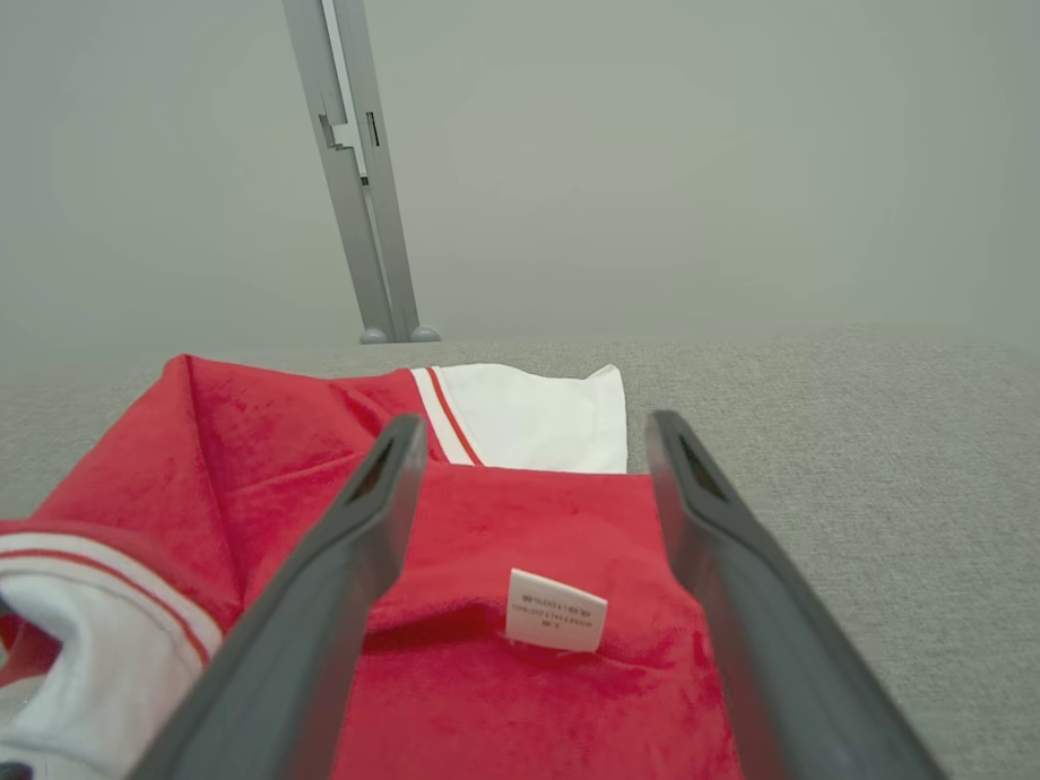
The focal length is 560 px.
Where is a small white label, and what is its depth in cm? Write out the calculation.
Position in the image: (556, 611)
Opposite edges: (508, 603), (602, 624)
Apparent size = sqrt((602 - 508)**2 + (624 - 603)**2) = 96 px
Actual size ~ 2.6 cm
Distance = focal length * actual size / apparent size = 560 * 2.6 / 96 = 15.2 cm
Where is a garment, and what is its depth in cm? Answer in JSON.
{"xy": [516, 521], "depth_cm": 21.4}
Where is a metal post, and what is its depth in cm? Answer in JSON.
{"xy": [357, 162], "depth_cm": 65.4}
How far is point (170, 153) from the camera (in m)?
0.652
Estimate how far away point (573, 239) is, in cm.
69.3
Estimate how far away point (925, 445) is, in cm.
28.2
